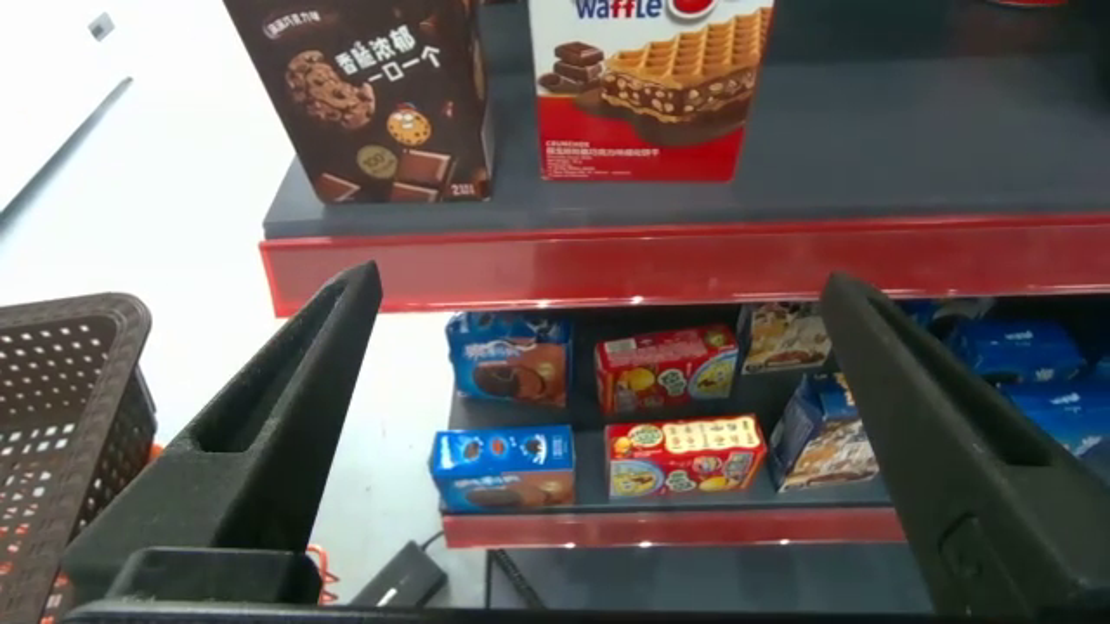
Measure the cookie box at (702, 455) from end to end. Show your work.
Real size ≈ 14.3 cm
Edges: (609, 461), (765, 451)
Size in the image = sqrt((765 - 609)^2 + (461 - 451)^2) = 156 px
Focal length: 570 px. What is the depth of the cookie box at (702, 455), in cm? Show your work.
Depth = focal length * real size / size in the image = 570 * 14.3 / 156 = 52.2 cm
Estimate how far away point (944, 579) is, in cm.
8.6
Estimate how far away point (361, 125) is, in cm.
23.1
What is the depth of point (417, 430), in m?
1.092
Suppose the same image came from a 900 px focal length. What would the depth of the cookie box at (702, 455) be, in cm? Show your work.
Depth = focal length * real size / size in the image = 900 * 14.3 / 156 = 82.5 cm
